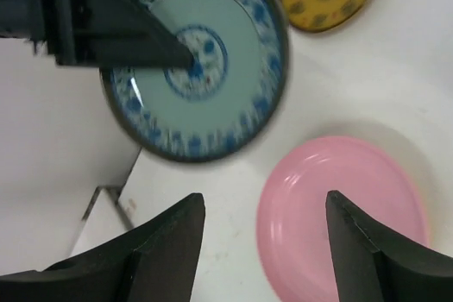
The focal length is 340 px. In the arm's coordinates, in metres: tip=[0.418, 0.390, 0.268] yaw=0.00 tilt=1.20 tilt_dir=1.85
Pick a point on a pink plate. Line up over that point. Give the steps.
Pink plate: at (324, 165)
Going straight down, the gripper lands at: (409, 217)
Offset right in the image ≈ -0.087 m
Offset up in the image ≈ 0.061 m
Image right, in the arm's axes = (cos(yaw), sin(yaw)) = (cos(0.00), sin(0.00)) = (1.000, 0.000)
Image up, in the arm's axes = (-sin(yaw), cos(yaw)) = (0.000, 1.000)
Move = offset right * image right + offset up * image up = -0.087 * (1.000, 0.000) + 0.061 * (0.000, 1.000) = (-0.087, 0.061) m
Goal = tip + move = (0.418, 0.390) + (-0.087, 0.061) = (0.331, 0.451) m
Distance to move = sqrt((-0.087)^2 + 0.061^2) = 0.106 m
Already lined up (within 0.02 m)? 0.106 >= 0.02, so no
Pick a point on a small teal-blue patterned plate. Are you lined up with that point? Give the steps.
Small teal-blue patterned plate: at (198, 113)
Going straight down, the gripper lands at: (409, 217)
Offset right in the image ≈ -0.091 m
Offset up in the image ≈ 0.071 m
Image right, in the arm's axes = (cos(yaw), sin(yaw)) = (cos(0.00), sin(0.00)) = (1.000, 0.000)
Image up, in the arm's axes = (-sin(yaw), cos(yaw)) = (0.000, 1.000)
Move = offset right * image right + offset up * image up = -0.091 * (1.000, 0.000) + 0.071 * (0.000, 1.000) = (-0.091, 0.071) m
Goal = tip + move = (0.418, 0.390) + (-0.091, 0.071) = (0.327, 0.461) m
Distance to move = sqrt((-0.091)^2 + 0.071^2) = 0.115 m
Lined up (within 0.02 m)? 0.115 >= 0.02, so no
